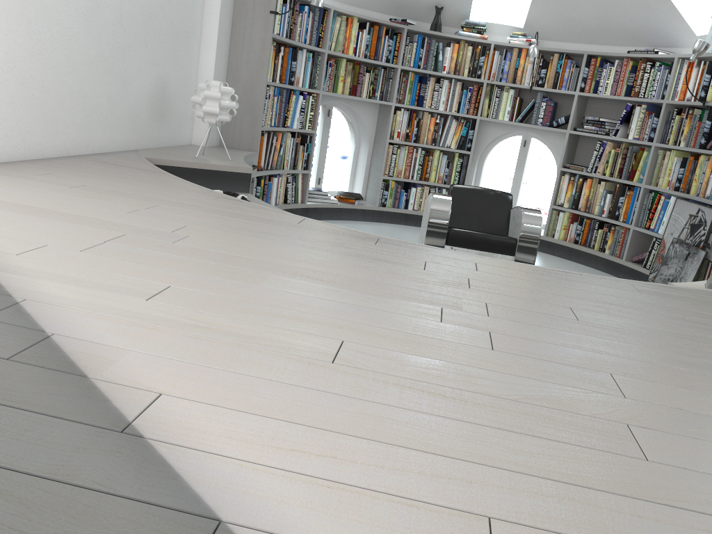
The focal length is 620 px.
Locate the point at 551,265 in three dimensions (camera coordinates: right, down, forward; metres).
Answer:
(1.88, 0.17, 5.91)

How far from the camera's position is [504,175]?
1191 inches

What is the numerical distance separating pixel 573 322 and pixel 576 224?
4.79 m

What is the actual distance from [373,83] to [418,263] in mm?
4484

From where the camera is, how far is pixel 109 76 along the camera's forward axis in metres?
3.64

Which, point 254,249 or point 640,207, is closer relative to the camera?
point 254,249

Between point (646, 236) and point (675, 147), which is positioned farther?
point (646, 236)

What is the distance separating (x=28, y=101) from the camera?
299 cm

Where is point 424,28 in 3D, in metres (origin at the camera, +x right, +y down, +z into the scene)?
(0.74, -2.37, 6.66)

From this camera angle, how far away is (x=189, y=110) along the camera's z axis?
15.8 feet

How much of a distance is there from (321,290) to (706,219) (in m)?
4.15

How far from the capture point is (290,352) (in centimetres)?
128

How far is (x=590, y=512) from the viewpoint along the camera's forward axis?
887mm

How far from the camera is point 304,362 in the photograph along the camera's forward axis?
1235 mm

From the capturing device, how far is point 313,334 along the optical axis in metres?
1.39

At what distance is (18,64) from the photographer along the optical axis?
288 cm

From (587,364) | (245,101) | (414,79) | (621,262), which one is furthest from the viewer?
(414,79)

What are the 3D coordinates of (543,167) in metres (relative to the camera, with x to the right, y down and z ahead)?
(9.19, -3.99, 30.24)

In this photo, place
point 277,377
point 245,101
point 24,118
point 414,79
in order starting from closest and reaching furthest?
point 277,377
point 24,118
point 245,101
point 414,79

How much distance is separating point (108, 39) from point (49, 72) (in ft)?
1.85

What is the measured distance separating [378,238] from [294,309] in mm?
1043

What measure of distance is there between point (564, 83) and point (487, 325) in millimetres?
5245

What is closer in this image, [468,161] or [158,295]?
[158,295]
